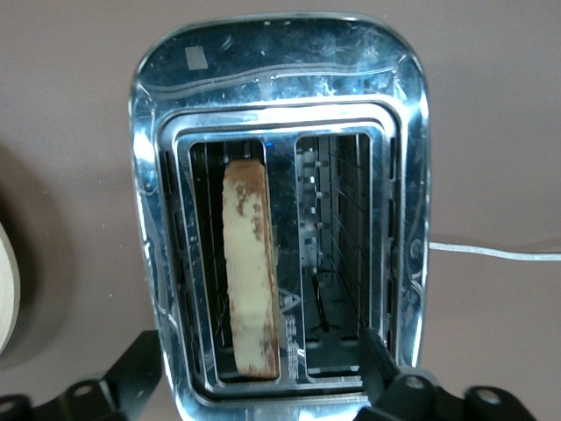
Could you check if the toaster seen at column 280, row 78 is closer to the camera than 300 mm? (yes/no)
yes
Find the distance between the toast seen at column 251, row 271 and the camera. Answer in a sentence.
Seen from the camera, the toast seen at column 251, row 271 lies at a depth of 162 mm.
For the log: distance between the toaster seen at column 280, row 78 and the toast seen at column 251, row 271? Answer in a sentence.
The segment joining the toaster seen at column 280, row 78 and the toast seen at column 251, row 271 has a length of 91 mm.
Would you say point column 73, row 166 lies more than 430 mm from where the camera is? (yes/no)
no
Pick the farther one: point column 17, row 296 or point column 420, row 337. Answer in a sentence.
Of the pair point column 17, row 296 and point column 420, row 337, the one farther out is point column 17, row 296.
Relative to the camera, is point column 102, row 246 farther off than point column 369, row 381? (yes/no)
yes
